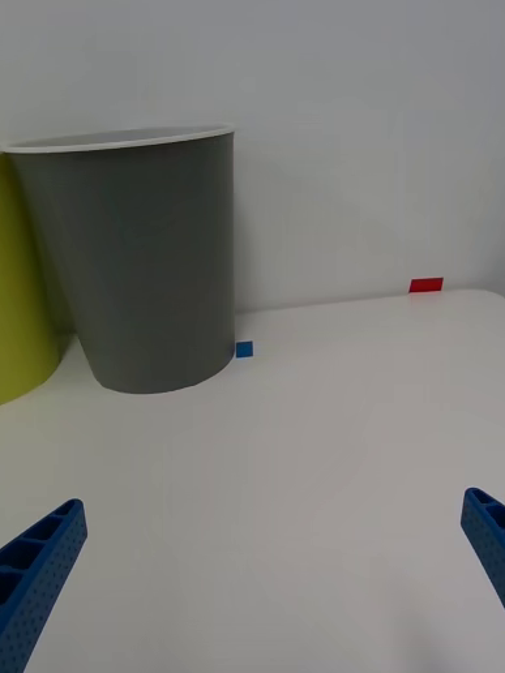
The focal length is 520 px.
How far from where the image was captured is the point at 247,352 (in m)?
0.581

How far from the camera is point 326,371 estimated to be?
523mm

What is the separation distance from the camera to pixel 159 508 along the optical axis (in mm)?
376

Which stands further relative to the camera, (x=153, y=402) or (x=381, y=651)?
(x=153, y=402)

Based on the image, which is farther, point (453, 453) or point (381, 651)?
point (453, 453)

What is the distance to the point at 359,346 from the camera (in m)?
0.562

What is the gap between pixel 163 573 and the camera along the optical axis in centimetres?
32.2

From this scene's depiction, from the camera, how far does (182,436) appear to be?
1.486 feet

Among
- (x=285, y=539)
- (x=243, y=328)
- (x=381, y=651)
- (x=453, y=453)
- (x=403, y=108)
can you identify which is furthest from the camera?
(x=243, y=328)

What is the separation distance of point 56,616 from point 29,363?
1.047ft

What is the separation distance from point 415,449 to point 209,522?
0.166 m

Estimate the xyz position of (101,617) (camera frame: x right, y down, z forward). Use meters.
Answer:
(-0.090, 0.168, 0.298)

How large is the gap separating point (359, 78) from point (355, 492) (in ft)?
1.434

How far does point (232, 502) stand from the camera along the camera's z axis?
0.369m

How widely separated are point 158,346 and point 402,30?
1.339 ft

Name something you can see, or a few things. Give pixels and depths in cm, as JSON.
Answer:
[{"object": "gray bin", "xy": [140, 262], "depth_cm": 46.0}]

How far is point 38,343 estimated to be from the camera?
0.573m

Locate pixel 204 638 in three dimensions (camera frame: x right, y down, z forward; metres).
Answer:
(-0.027, 0.168, 0.276)
